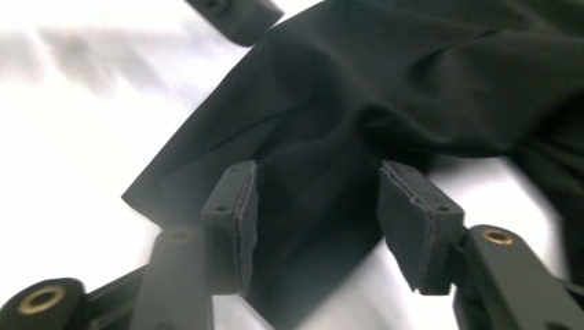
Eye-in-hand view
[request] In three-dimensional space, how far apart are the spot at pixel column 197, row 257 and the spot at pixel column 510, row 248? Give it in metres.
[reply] 0.063m.
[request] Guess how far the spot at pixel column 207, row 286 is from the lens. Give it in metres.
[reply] 0.056m.
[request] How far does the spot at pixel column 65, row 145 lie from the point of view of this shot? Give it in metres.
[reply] 0.154m.
